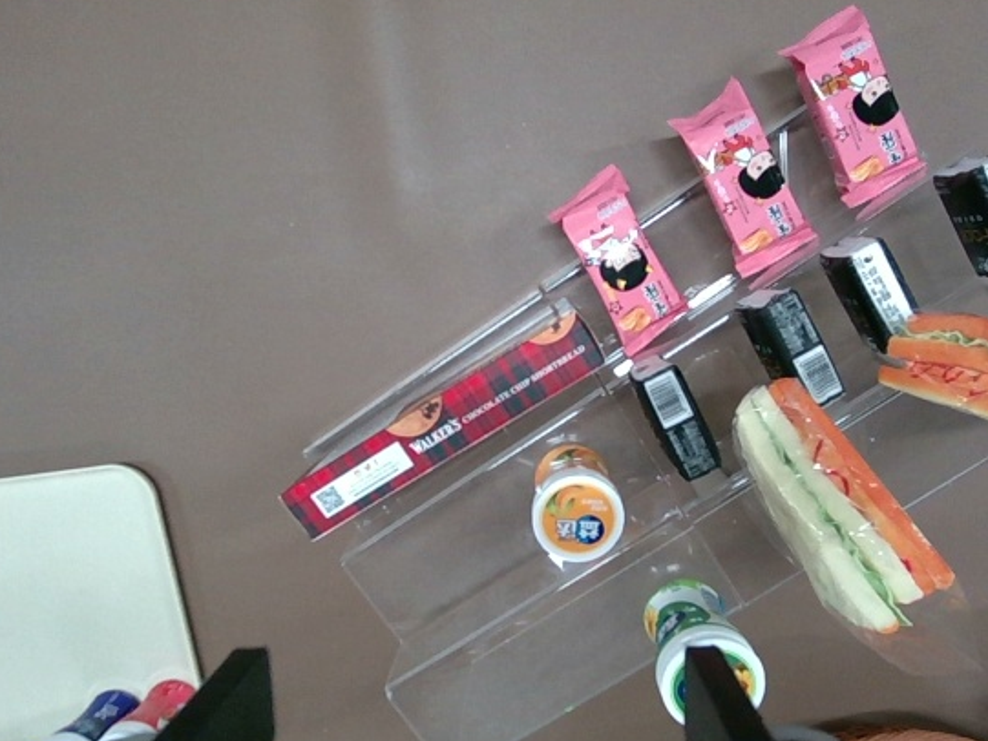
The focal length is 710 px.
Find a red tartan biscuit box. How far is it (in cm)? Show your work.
Position in the image: (530, 373)
Edge pixels: (294, 515), (591, 336)
Size in the image = √((591 - 294)² + (515 - 336)²) = 347 px
Physical size ≈ 23.7 cm
Depth = focal length · physical size / size in the image = 710 · 23.7 / 347 = 48.5 cm
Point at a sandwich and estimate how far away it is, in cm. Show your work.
Position in the image: (872, 564)
Edge pixels: (742, 403), (902, 604)
Size in the image = √((902 - 742)² + (604 - 403)²) = 257 px
Physical size ≈ 13.4 cm
Depth = focal length · physical size / size in the image = 710 · 13.4 / 257 = 37.0 cm
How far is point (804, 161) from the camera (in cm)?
53.2
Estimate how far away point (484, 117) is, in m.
0.539
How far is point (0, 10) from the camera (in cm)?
53.4
